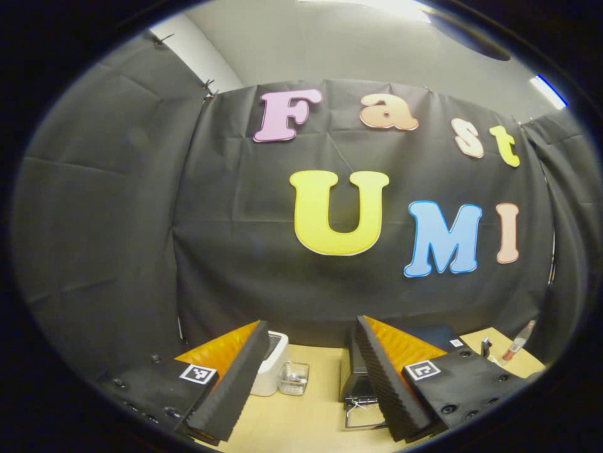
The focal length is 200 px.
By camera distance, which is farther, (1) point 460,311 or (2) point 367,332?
(1) point 460,311

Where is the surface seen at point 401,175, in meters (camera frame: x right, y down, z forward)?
(0.365, -0.213, 0.654)

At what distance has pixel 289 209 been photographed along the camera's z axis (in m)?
0.709

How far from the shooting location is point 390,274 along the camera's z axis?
0.639 metres

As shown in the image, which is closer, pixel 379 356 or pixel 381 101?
pixel 379 356

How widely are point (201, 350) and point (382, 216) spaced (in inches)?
26.64

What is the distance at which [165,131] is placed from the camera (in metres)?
0.594

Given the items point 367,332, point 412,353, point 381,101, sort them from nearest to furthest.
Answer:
point 412,353
point 367,332
point 381,101

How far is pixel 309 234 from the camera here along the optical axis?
0.685 meters

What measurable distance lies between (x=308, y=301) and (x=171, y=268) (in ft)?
1.801

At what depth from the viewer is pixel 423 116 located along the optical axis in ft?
2.072

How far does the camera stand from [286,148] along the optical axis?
0.737 metres

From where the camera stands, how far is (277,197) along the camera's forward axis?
2.360ft

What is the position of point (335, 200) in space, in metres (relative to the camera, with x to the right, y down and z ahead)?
(0.121, -0.105, 0.697)

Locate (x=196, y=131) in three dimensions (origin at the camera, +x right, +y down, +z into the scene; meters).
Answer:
(-0.491, -0.503, 0.751)

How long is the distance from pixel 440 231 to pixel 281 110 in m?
0.866

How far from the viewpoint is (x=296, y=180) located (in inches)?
28.11

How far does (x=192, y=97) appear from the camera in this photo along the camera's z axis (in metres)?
0.698

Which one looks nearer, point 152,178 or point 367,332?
point 367,332

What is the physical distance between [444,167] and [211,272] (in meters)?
1.054

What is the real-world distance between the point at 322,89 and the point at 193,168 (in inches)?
28.02

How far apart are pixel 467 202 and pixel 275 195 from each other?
76.6 cm

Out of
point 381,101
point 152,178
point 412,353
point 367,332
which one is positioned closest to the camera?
point 412,353
